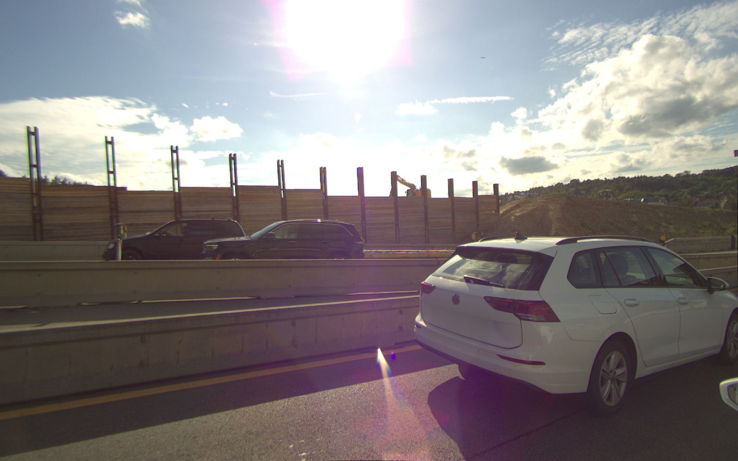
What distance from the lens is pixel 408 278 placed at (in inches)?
137

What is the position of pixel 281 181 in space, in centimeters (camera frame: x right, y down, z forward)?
(-594, -327, 2504)

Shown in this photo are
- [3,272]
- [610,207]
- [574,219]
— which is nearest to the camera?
[3,272]

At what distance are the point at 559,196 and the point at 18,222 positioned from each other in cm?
4224

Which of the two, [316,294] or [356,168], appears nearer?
[316,294]

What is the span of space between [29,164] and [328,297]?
61.9 ft

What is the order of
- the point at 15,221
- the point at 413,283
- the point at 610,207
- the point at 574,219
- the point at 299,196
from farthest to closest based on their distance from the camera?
the point at 610,207 > the point at 574,219 > the point at 299,196 > the point at 15,221 > the point at 413,283

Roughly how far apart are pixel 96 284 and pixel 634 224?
46.0 metres

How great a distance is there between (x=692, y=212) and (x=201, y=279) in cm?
7212

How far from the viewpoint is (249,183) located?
23.9 metres

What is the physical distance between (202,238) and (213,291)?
5923 millimetres

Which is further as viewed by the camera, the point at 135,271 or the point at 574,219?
the point at 574,219

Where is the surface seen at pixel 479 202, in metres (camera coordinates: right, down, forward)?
(10.14, -2.80, 35.61)

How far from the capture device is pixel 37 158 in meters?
18.4

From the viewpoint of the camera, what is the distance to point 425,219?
31.6 m

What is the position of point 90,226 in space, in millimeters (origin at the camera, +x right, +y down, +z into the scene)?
(-14419, -337, 19428)

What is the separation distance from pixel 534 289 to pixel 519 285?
0.16 m

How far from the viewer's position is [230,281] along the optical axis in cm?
797

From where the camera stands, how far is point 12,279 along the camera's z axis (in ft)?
22.0

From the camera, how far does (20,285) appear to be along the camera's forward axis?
22.1ft

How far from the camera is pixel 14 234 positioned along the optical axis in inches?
703

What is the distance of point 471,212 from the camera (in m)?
35.0

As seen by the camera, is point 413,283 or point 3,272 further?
point 3,272
